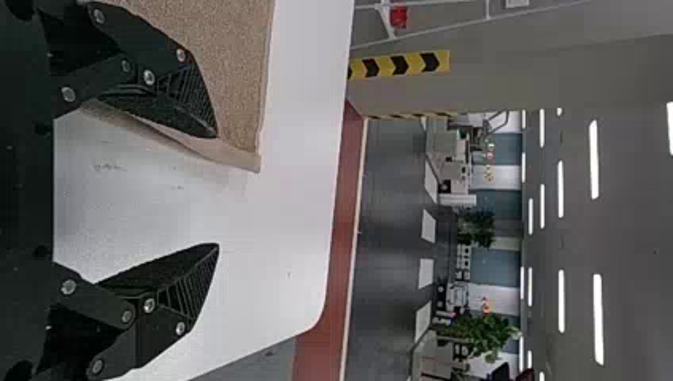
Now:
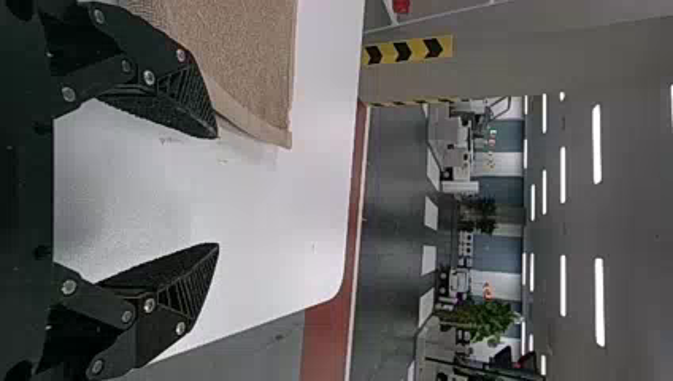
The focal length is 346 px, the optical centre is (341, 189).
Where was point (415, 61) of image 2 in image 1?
[411, 74]
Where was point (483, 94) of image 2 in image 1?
[481, 108]
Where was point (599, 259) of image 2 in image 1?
[597, 275]
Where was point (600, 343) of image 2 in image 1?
[599, 361]
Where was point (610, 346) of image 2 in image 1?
[608, 365]
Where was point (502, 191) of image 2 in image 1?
[500, 204]
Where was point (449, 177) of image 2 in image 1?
[447, 189]
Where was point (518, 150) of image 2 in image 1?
[516, 163]
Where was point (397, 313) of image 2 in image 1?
[393, 326]
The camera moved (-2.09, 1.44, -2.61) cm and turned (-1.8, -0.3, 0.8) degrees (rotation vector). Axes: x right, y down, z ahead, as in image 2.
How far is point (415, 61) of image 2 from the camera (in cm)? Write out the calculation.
Match in image 1: (411, 74)
Lens distortion: small
Without the rotation = (411, 74) rotated by (1.8, 0.3, -0.8) degrees = (412, 61)
Parallax in x = 412 − 415 = -3 px, too small to triangulate
Estimated depth ≈ 222.4 cm
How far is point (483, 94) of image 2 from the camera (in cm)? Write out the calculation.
Match in image 1: (481, 108)
Lens distortion: small
Without the rotation = (481, 108) rotated by (1.8, 0.3, -0.8) degrees = (483, 94)
Parallax in x = 483 − 483 = 0 px, too small to triangulate
Estimated depth ≈ 260.2 cm
